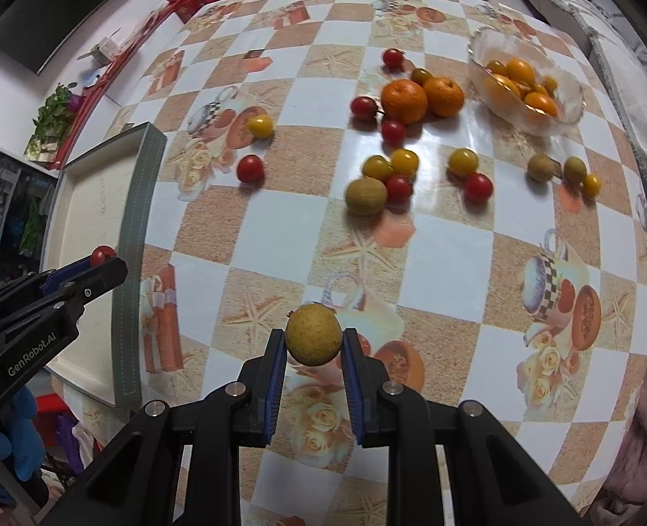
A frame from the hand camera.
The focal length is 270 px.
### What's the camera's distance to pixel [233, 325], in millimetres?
190

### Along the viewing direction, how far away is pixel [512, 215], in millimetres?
167

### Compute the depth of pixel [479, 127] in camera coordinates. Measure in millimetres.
184

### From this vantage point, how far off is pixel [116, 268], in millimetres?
138

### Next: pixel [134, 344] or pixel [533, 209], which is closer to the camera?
pixel [533, 209]

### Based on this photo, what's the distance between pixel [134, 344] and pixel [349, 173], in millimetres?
244

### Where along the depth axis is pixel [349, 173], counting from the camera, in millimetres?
197

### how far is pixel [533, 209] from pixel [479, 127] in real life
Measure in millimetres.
83

